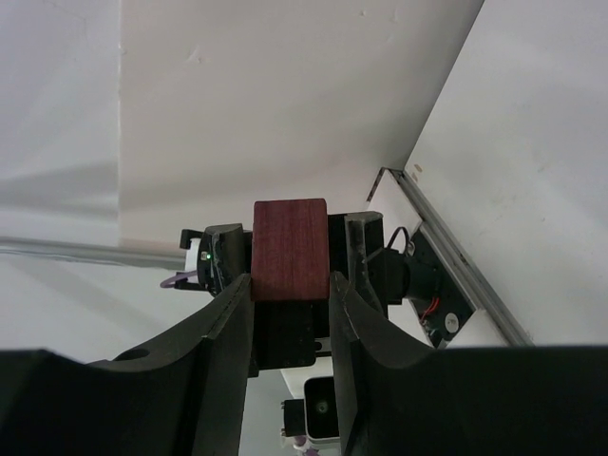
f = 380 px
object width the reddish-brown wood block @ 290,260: 3 cm
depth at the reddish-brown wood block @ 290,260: 14 cm
